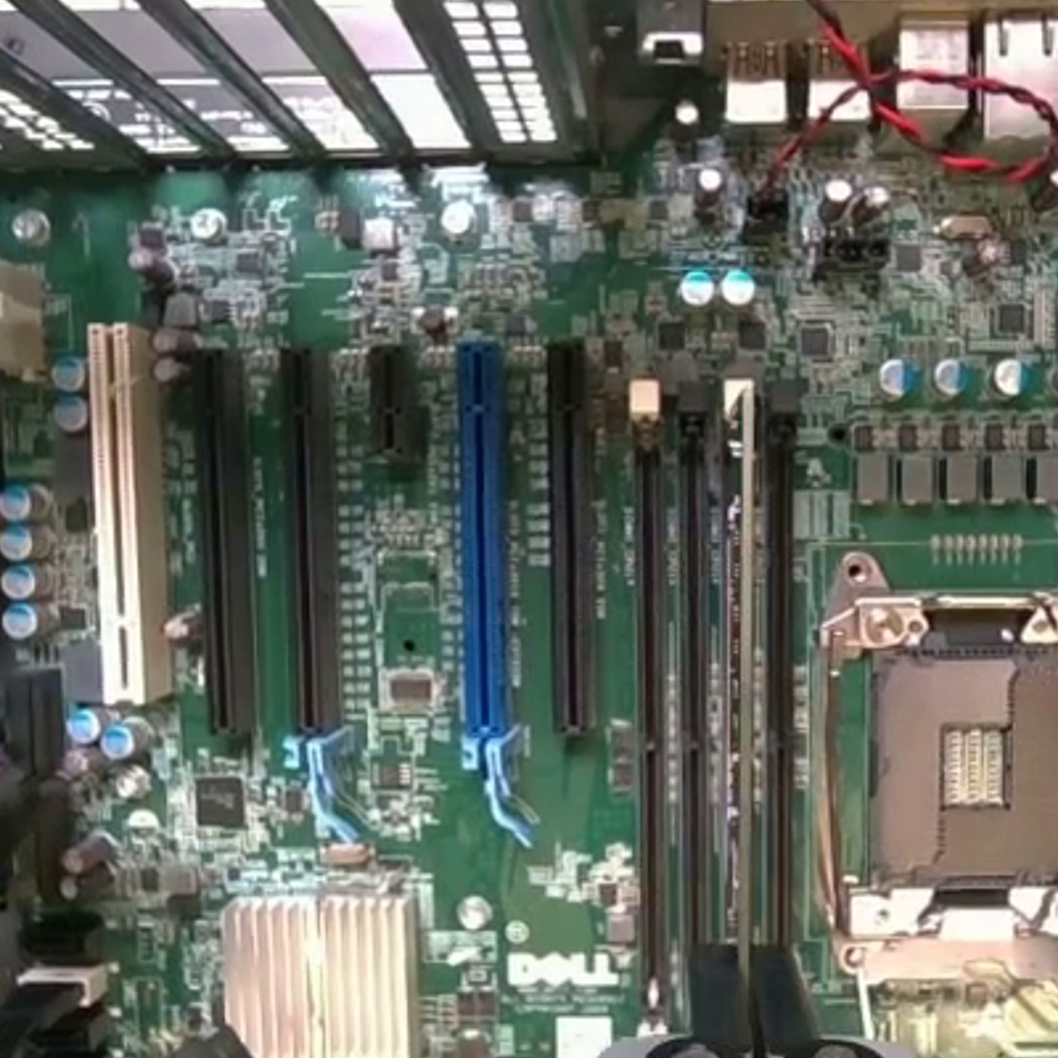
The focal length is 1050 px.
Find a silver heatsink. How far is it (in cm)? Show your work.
Position in the image: (324, 974)
Edges: (225, 993), (417, 978)
Size in pixels = sqrt((417 - 225)^2 + (993 - 978)^2) = 193 px
True size ≈ 4.6 cm
Distance = focal length * true size / size in pixels = 1050 * 4.6 / 193 = 25.0 cm
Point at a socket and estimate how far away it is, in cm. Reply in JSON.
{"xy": [974, 752], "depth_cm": 25.1}
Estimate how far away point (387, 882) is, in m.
0.252
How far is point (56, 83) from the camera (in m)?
0.198
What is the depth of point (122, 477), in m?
0.234
